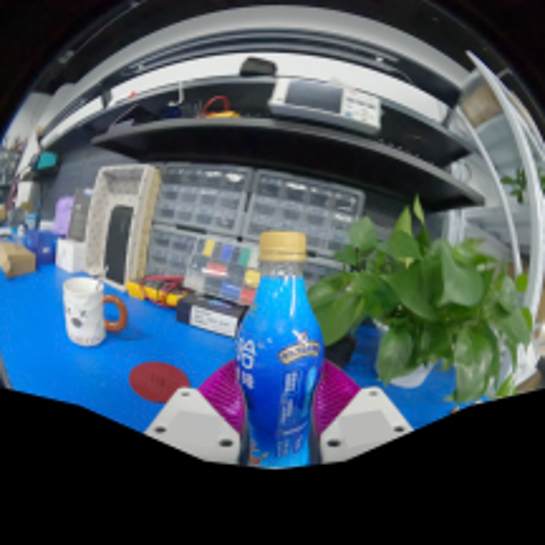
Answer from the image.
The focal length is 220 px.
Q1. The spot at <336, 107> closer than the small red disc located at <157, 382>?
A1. no

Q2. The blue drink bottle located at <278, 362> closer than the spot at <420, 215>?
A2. yes

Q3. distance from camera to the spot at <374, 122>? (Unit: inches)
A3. ~11.8 inches

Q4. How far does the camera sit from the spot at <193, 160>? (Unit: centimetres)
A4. ~67.1 centimetres

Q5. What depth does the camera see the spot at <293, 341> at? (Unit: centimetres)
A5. ~9.9 centimetres

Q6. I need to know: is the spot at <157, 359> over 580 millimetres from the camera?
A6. no

